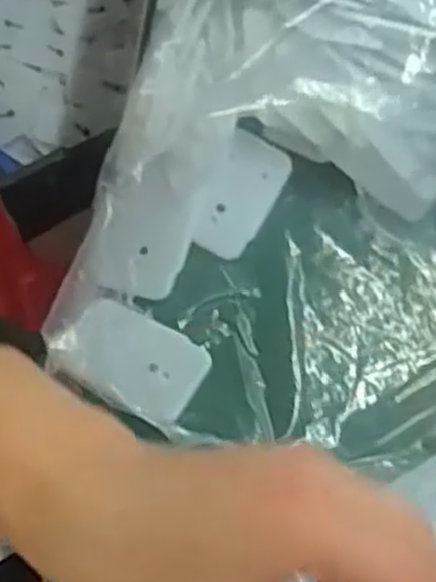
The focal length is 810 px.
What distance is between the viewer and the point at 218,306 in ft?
1.354

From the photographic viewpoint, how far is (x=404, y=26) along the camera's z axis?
0.415 m

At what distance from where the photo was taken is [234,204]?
43.0 cm

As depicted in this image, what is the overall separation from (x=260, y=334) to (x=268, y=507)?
0.201 m

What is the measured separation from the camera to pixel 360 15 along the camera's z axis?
41.6 cm

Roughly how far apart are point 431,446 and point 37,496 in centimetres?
21.2

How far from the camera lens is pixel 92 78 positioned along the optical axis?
762 mm

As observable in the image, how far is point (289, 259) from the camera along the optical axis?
1.365 feet

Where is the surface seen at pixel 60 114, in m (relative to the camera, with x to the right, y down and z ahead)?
(-0.144, -0.161, 0.752)

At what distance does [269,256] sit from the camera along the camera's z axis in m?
0.421

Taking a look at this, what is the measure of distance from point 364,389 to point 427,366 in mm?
33

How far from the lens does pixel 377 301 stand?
409 mm

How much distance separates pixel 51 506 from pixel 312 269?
22.2 centimetres

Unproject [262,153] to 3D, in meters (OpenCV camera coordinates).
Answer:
(0.024, -0.073, 0.439)

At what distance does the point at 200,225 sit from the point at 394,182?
10.2cm

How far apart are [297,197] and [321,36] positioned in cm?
8.0

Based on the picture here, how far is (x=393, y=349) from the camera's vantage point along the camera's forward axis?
0.399 metres

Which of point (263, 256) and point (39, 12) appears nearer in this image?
point (263, 256)

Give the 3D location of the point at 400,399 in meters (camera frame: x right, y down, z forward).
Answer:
(0.088, 0.053, 0.386)
